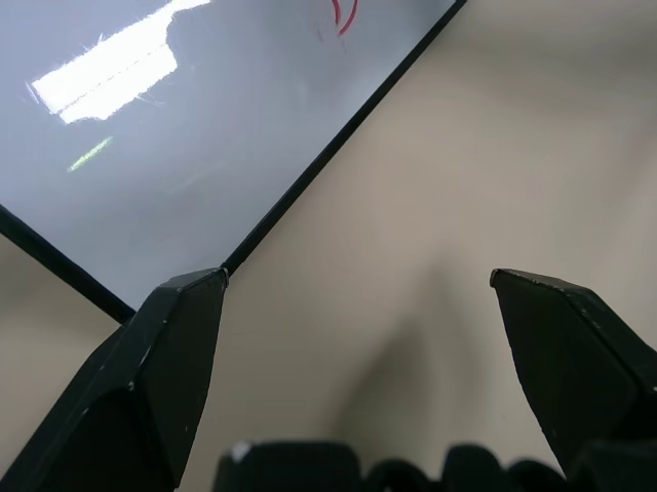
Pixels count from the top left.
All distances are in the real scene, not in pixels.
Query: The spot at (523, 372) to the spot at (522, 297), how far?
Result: 1.7 cm
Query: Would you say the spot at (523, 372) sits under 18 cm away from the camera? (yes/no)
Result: yes
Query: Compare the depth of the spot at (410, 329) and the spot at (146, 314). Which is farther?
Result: the spot at (410, 329)
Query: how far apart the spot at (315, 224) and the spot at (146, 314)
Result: 9.3 cm
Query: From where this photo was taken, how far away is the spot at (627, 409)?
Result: 6.0 cm
